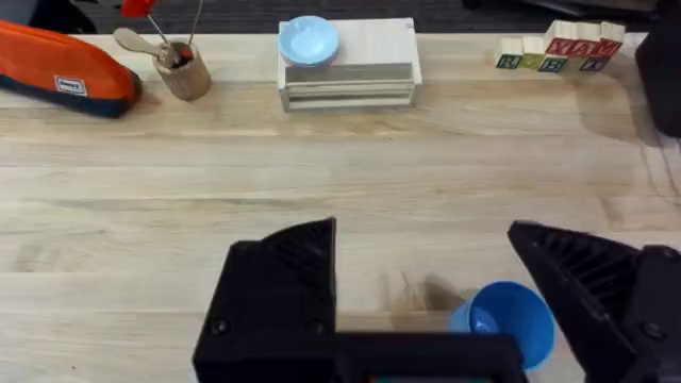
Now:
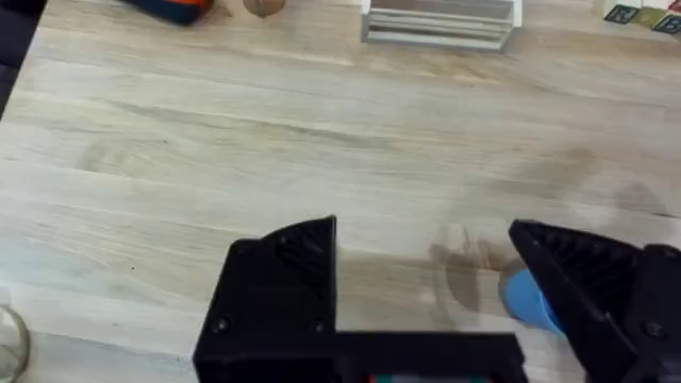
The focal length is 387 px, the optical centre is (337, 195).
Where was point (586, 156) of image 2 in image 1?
[503, 188]
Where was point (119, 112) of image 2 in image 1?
[53, 209]
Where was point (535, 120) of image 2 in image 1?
[452, 162]
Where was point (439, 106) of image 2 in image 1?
[364, 161]
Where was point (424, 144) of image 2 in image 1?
[354, 198]
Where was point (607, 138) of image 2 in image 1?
[517, 170]
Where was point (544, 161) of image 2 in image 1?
[466, 198]
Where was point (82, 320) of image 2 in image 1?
out of view
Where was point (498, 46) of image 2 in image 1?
[407, 101]
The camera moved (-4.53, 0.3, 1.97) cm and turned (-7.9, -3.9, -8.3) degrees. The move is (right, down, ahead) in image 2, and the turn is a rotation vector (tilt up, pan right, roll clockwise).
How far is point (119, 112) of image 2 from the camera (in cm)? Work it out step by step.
In image 1: (53, 209)
Lens distortion: small
Without the rotation = (53, 209) rotated by (7.9, 3.9, 8.3) degrees = (93, 118)
Shift in x = 93 − 119 = -26 px
Pixels from centre = 93 − 337 = -244 px
Depth = (focal length × move right − pixels from centre × move ahead) ÷ shift = (387 × (-4.53) − (-244) × 1.97) ÷ (-26) = (-1753.11 − (-480.68)) ÷ (-26) = -1272.43 ÷ (-26) = 48.9 cm
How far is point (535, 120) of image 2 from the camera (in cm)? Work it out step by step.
In image 1: (452, 162)
Lens distortion: small
Without the rotation = (452, 162) rotated by (7.9, 3.9, 8.3) degrees = (491, 126)
Shift in x = 491 − 535 = -44 px
Pixels from centre = 491 − 337 = 154 px
Depth = (focal length × move right − pixels from centre × move ahead) ÷ shift = (387 × (-4.53) − 154 × 1.97) ÷ (-44) = (-1753.11 − 303.38) ÷ (-44) = -2056.49 ÷ (-44) = 46.7 cm
